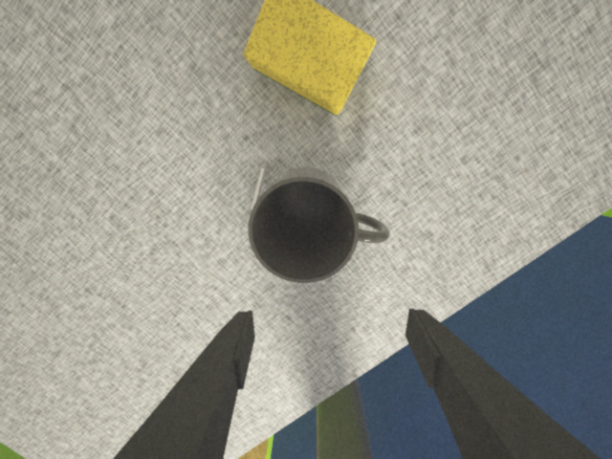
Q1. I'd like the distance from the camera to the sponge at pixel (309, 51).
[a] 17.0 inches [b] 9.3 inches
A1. [b] 9.3 inches

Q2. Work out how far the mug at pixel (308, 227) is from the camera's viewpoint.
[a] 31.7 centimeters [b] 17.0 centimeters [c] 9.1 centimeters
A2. [a] 31.7 centimeters

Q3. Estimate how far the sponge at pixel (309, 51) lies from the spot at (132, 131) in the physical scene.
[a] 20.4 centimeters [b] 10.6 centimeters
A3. [a] 20.4 centimeters

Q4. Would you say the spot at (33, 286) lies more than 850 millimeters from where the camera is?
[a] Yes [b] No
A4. [b] No

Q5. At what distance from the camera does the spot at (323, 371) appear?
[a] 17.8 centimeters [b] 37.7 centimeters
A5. [b] 37.7 centimeters

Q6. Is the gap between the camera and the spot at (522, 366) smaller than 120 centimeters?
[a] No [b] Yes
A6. [b] Yes

